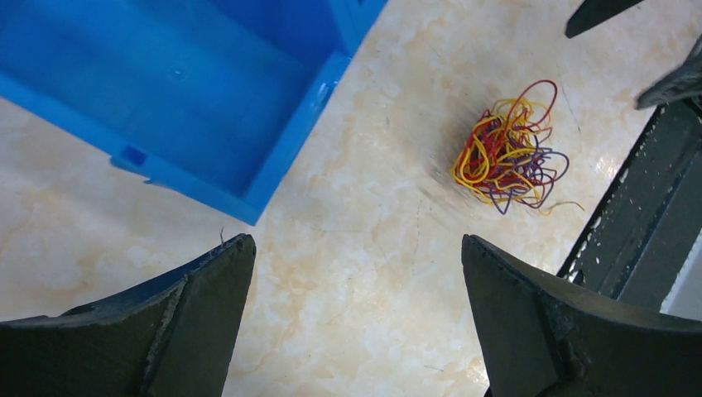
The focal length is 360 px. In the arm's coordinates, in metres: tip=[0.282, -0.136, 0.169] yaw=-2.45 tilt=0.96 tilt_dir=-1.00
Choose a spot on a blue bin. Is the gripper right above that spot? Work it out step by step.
Blue bin: at (189, 83)
Where the gripper would land: (326, 236)
Offset right in the picture ≈ -0.112 m
Offset up in the picture ≈ 0.123 m
Picture right, in the arm's axes = (cos(yaw), sin(yaw)) = (cos(-2.45), sin(-2.45)) = (-0.770, -0.638)
Picture up, in the arm's axes = (-sin(yaw), cos(yaw)) = (0.638, -0.770)
Move = offset right × picture right + offset up × picture up = -0.112 × (-0.770, -0.638) + 0.123 × (0.638, -0.770) = (0.165, -0.023) m
New position = tip + move = (0.282, -0.136) + (0.165, -0.023) = (0.447, -0.159) m
Length of the move = √(0.165² + (-0.023)²) = 0.167 m
Lined up (within 0.02 m)? 0.167 ≥ 0.02, so no
